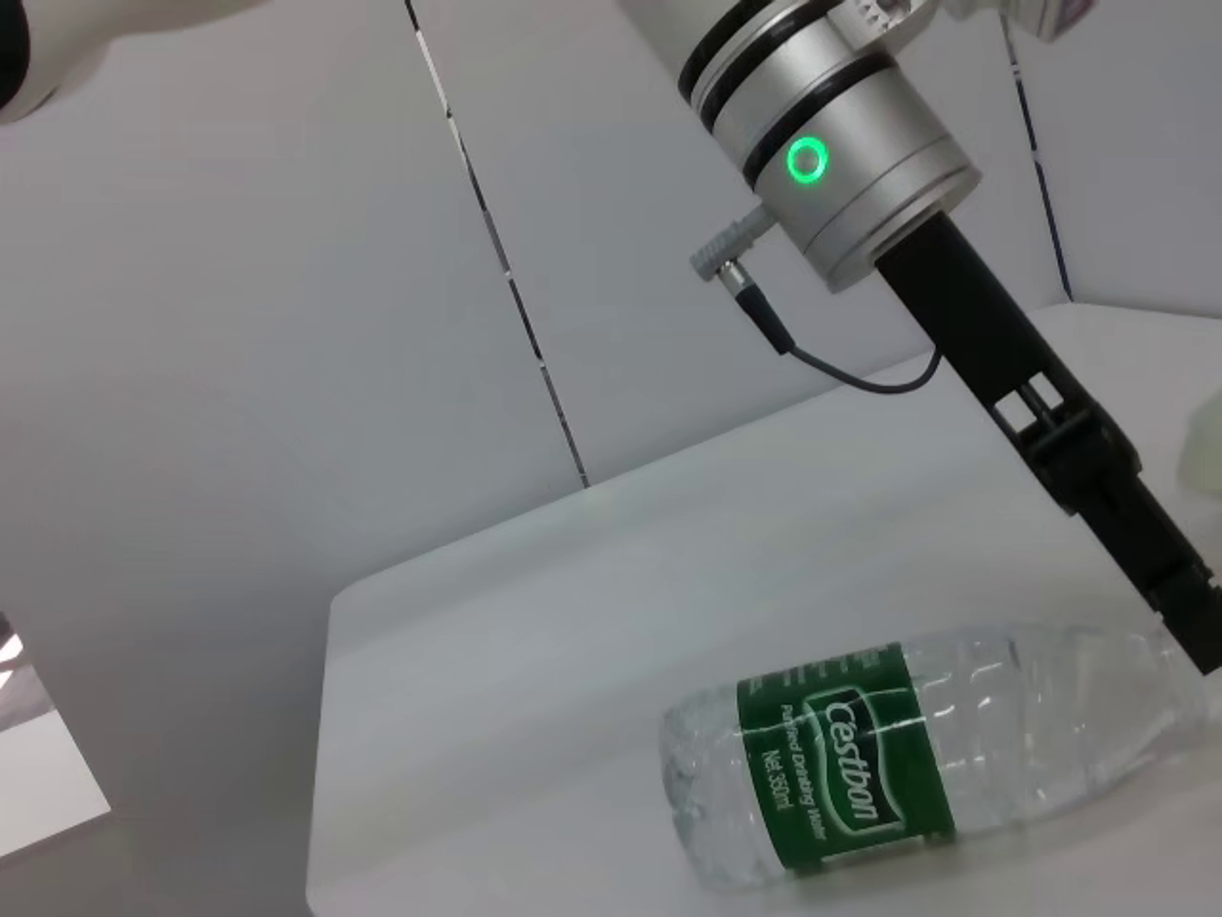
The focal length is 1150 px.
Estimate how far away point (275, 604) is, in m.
0.882
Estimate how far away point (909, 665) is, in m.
0.358
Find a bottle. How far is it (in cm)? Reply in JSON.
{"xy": [969, 730], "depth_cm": 34.1}
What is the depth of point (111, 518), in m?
0.845
